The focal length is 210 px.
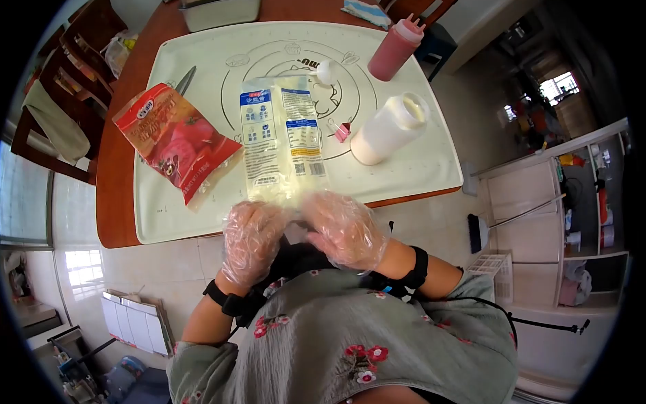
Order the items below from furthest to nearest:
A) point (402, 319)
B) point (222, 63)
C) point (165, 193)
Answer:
point (222, 63) → point (165, 193) → point (402, 319)

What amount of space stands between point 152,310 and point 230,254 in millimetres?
1035

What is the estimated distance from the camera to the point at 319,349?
0.183 meters

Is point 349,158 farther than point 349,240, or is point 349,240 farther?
point 349,158

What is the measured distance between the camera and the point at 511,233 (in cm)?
124.2

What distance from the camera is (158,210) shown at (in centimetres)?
27.4

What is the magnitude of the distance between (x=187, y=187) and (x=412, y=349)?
34.6cm

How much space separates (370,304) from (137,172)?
17.14 inches

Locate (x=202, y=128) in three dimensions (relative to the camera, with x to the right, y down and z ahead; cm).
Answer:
(-18.8, -11.6, 27.6)

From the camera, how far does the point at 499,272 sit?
4.146 feet

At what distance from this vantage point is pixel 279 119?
337mm

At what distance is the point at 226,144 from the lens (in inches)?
11.47

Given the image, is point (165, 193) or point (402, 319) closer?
point (402, 319)

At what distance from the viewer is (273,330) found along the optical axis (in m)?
0.216

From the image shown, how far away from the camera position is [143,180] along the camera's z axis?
0.891 feet

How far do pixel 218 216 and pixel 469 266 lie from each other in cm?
184.5

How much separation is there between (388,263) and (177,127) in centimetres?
39.1

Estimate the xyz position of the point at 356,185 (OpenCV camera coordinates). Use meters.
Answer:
(0.058, -0.028, 0.360)

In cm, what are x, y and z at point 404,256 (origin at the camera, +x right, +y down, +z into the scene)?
(12.1, 8.0, 29.0)

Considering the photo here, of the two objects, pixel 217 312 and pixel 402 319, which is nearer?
pixel 402 319

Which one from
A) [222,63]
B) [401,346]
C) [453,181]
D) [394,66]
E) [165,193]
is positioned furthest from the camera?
[453,181]

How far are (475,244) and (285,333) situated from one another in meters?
1.737

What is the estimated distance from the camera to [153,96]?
0.270m
